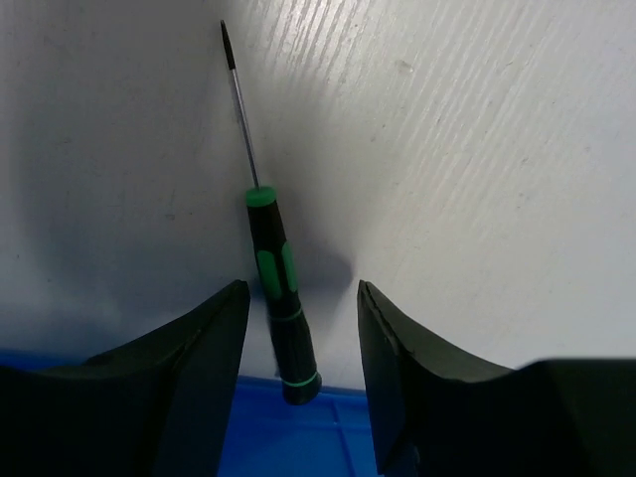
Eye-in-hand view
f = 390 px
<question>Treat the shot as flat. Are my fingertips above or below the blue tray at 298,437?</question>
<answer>In the shot, the fingertips are above the blue tray at 298,437.</answer>
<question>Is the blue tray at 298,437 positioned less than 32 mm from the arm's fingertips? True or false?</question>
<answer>false</answer>
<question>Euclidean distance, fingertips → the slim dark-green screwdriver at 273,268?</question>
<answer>2 cm away.</answer>
